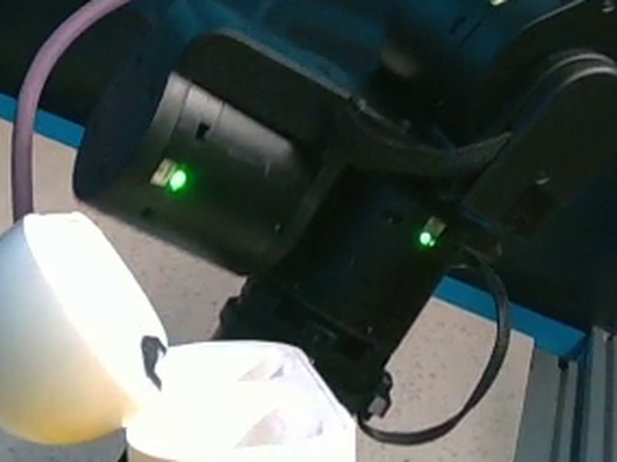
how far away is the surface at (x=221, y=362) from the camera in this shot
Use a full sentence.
The camera is separated from the surface at (x=221, y=362) by 0.097 m.
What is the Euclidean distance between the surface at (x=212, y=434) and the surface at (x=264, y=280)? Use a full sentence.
The 3D distance between the surface at (x=212, y=434) and the surface at (x=264, y=280) comes to 0.203 m.
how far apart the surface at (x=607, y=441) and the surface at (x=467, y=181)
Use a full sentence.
Going straight from the surface at (x=607, y=441) to the surface at (x=467, y=181) covers 0.449 m.
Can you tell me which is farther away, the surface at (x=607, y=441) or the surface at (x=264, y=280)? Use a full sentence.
Of the surface at (x=607, y=441) and the surface at (x=264, y=280), the more remote from the camera is the surface at (x=607, y=441).
